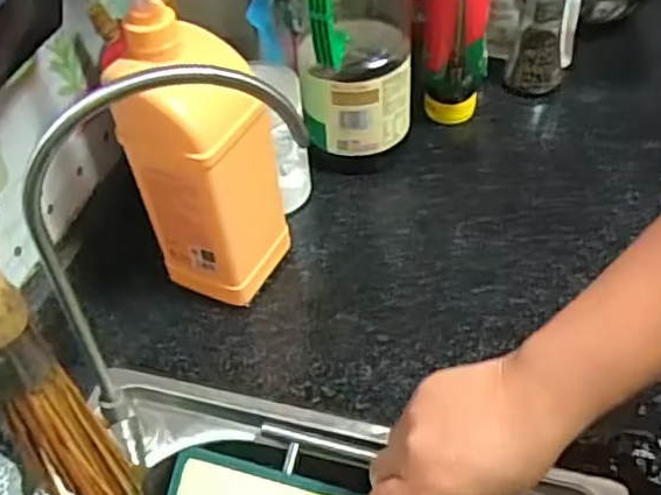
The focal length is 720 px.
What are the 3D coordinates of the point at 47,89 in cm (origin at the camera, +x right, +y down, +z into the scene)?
(-22.8, -12.7, 58.5)

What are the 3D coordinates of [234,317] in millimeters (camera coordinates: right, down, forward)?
(-82, 61, 620)

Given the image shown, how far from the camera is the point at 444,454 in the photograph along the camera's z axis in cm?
38.3

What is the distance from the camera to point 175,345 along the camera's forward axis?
0.60m

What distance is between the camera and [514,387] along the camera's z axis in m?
0.38

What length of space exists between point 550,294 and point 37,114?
0.45m

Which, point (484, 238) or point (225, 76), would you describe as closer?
point (225, 76)

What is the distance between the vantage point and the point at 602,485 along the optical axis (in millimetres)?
492

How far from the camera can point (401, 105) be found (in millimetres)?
700

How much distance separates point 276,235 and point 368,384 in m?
0.17

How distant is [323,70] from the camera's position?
66.1 cm

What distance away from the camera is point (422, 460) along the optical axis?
1.266ft

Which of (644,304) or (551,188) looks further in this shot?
(551,188)

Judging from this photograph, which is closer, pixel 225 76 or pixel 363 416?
pixel 225 76

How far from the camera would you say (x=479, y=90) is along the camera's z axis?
799 millimetres

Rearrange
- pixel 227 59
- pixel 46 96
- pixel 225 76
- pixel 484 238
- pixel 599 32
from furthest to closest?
pixel 599 32 → pixel 484 238 → pixel 46 96 → pixel 227 59 → pixel 225 76

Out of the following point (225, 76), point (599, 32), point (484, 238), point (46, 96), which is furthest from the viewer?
point (599, 32)

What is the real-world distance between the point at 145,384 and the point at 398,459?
26.0cm

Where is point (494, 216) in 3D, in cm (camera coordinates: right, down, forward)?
(15.6, -2.9, 68.2)

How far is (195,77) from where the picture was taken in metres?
0.35

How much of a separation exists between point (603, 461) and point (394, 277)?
22.9cm

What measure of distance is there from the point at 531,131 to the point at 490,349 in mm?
301

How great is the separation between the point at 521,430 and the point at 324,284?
28.8 cm
